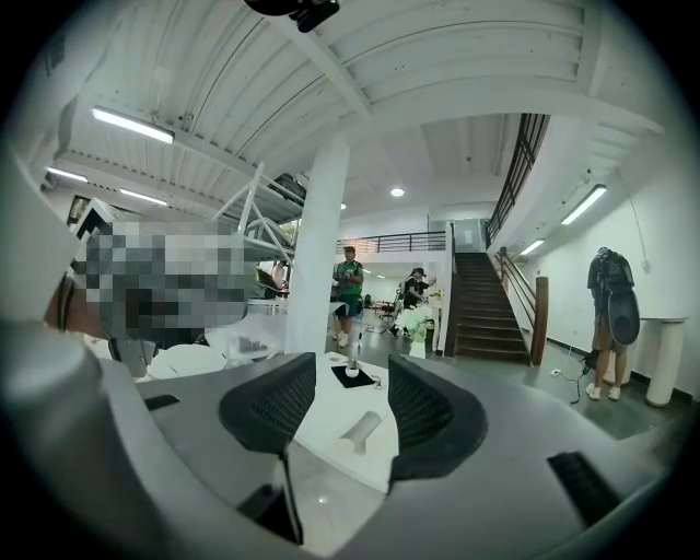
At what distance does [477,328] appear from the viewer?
7.796 feet

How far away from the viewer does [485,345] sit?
6.873 ft

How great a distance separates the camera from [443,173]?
4.586m

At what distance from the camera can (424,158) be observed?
408.9 cm

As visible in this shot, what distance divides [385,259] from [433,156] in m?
4.001

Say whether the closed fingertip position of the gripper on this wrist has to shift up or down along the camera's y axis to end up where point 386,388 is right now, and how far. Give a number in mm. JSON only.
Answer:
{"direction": "down", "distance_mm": 428}

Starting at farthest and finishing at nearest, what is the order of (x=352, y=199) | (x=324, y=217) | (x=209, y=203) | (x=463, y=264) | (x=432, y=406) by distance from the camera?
(x=352, y=199)
(x=463, y=264)
(x=209, y=203)
(x=324, y=217)
(x=432, y=406)

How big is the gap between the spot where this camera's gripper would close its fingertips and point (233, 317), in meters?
0.127

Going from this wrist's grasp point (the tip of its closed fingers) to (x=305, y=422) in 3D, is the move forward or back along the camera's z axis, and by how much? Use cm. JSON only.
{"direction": "forward", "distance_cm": 27.3}

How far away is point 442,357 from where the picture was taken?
7.169 ft

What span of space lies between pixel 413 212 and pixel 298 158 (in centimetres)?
564.0

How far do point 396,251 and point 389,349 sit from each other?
4.549 metres

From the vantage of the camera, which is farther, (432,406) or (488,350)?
(488,350)

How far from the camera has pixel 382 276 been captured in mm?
6570

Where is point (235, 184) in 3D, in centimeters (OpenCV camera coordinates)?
(-221.2, -169.3, 248.7)

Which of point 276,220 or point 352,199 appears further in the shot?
point 352,199

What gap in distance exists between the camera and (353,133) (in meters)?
1.300

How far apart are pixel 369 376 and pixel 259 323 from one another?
925mm

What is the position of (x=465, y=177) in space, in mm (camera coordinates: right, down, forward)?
(3854, -3363, 4623)

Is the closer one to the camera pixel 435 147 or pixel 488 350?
pixel 488 350

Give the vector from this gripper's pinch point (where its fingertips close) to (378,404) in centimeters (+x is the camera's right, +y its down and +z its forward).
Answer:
(9.6, 41.0, 39.5)

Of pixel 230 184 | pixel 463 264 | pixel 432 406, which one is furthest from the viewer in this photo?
pixel 463 264

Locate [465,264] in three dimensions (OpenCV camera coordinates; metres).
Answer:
(3.313, -0.315, 4.393)

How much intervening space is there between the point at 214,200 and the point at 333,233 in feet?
12.397

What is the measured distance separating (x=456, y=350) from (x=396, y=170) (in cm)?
531.0

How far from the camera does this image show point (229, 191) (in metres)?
2.721

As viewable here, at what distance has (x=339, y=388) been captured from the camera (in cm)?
59.1
